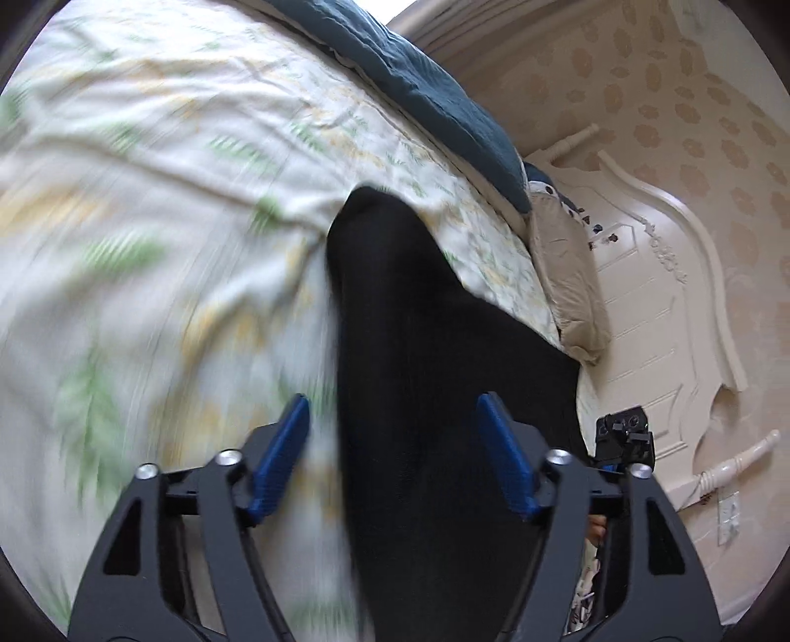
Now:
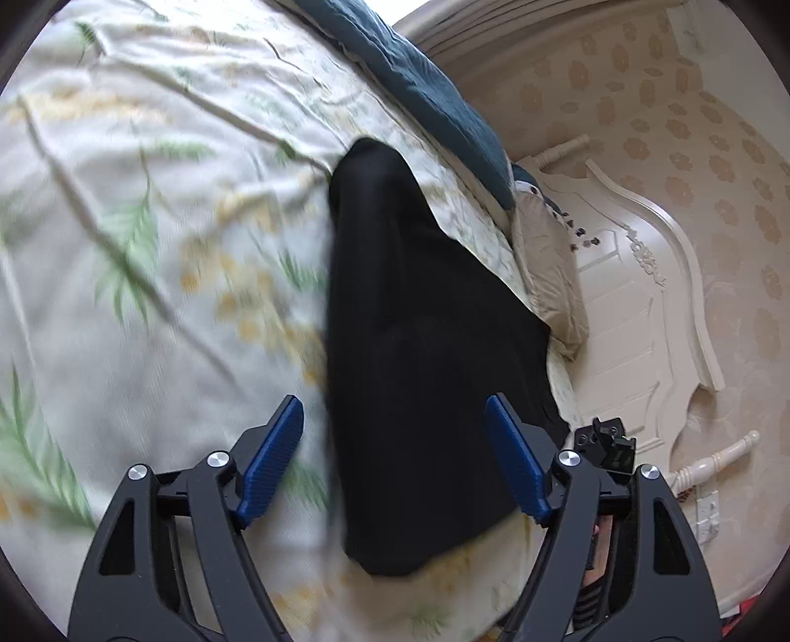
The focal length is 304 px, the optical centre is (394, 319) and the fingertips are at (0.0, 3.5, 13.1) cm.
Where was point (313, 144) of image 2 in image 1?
[302, 193]
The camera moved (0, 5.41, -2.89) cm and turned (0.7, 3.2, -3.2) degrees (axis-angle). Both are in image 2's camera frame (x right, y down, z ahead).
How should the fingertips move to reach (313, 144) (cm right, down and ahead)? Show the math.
Same point in image 1: (302, 193)
Lens distortion: too large to triangulate
Depth ≈ 20.0 cm
Right of the camera ≈ -6.3 cm
Down from the camera ≈ -13.4 cm
From the fingertips = (right, down, depth) - fingertips = (-6.3, -13.4, 20.0) - (0.0, 3.5, 13.1) = (-6.3, -16.9, 6.9) cm
Would closing now pinch that exact spot? no
